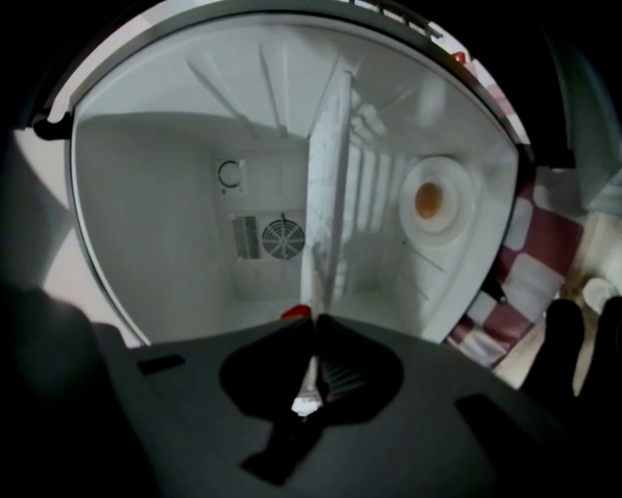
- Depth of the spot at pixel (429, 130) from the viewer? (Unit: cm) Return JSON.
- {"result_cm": 11.3}
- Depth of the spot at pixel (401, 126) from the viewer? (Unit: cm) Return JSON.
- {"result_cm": 12.1}
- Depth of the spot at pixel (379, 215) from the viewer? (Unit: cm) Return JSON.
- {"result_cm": 28.9}
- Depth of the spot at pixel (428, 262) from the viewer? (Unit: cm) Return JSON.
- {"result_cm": 21.9}
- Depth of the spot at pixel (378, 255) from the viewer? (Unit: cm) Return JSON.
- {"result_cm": 32.9}
